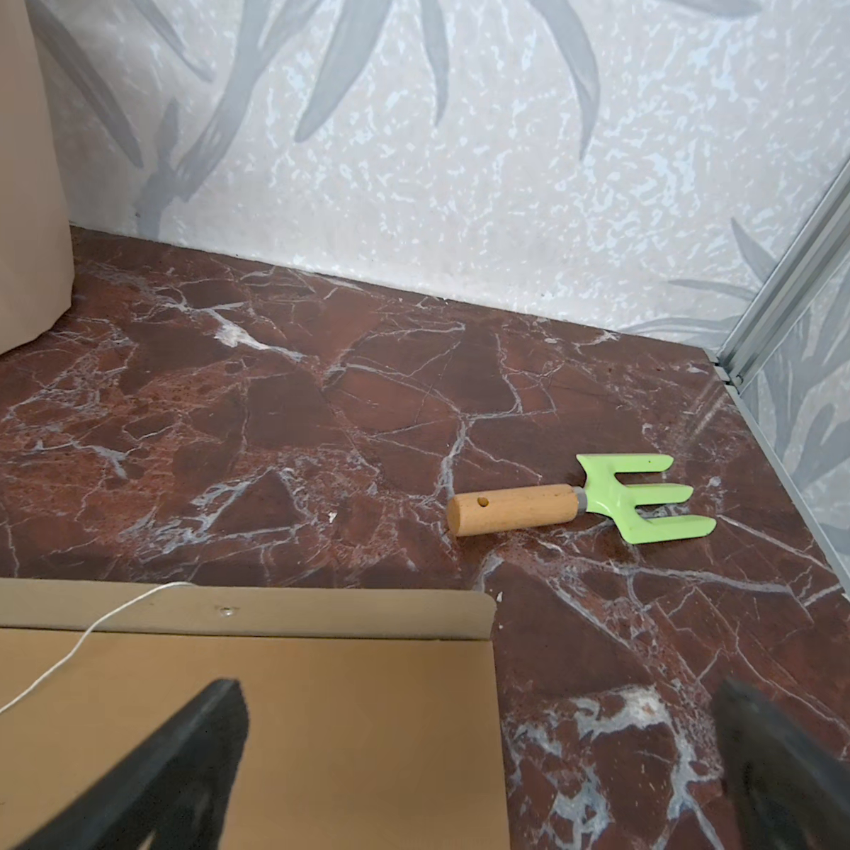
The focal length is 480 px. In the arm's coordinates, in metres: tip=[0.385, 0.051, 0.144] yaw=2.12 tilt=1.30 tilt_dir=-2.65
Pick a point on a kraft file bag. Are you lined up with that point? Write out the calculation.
Kraft file bag: pixel (281, 707)
Spot straight below the gripper: (406, 837)
Gap right in the image: about -0.058 m
Gap up in the image: about 0.038 m
Image right, in the arm's axes = (cos(yaw), sin(yaw)) = (cos(2.12), sin(2.12)) = (-0.522, 0.853)
Image up, in the arm's axes = (-sin(yaw), cos(yaw)) = (-0.853, -0.522)
Move = gap right * image right + gap up * image up = -0.058 * (-0.522, 0.853) + 0.038 * (-0.853, -0.522) = (-0.002, -0.069) m
New position = tip + move = (0.385, 0.051) + (-0.002, -0.069) = (0.383, -0.018) m
Distance to move = sqrt((-0.002)^2 + (-0.069)^2) = 0.069 m
Lined up (within 0.02 m)? 0.069 >= 0.02, so no
